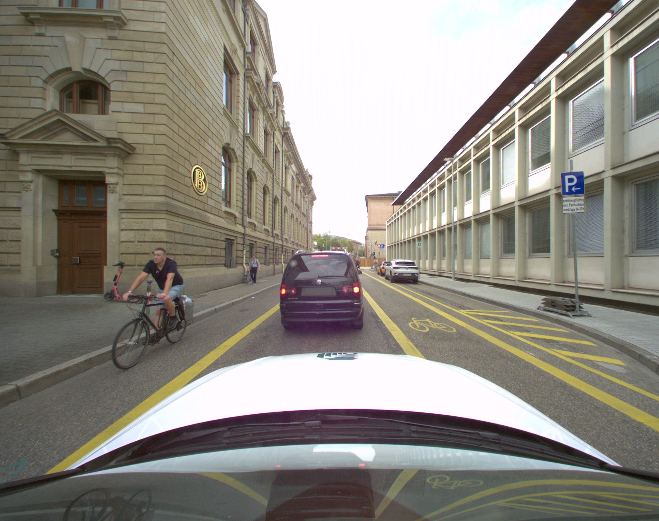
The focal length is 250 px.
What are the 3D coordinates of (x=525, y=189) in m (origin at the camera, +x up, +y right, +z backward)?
(3.21, 8.93, -11.47)

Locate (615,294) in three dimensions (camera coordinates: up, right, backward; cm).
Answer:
(-106, 851, -746)

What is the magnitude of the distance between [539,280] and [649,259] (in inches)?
152

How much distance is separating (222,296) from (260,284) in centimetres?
501

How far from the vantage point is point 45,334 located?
15.4 feet

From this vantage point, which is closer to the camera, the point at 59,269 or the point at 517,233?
the point at 59,269

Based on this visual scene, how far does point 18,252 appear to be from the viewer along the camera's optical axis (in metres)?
7.96

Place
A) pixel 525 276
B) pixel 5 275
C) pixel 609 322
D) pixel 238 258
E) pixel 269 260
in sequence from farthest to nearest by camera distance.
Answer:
1. pixel 269 260
2. pixel 238 258
3. pixel 525 276
4. pixel 5 275
5. pixel 609 322

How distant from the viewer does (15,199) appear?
26.2 ft

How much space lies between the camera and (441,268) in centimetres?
2115

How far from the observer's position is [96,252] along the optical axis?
28.4 feet

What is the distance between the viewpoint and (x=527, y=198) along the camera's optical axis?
11027 mm

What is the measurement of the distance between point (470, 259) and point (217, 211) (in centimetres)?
1553

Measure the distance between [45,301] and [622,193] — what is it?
58.0 feet

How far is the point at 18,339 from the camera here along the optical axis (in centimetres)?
431

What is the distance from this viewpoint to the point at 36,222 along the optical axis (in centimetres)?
797

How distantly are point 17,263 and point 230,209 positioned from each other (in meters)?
8.22

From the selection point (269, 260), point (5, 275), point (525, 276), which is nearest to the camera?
point (5, 275)

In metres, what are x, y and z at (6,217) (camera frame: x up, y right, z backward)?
(1.32, -10.62, -8.00)

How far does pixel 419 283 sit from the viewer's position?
16780mm

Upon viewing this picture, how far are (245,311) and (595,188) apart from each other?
12353 millimetres

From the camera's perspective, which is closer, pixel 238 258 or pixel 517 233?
pixel 517 233
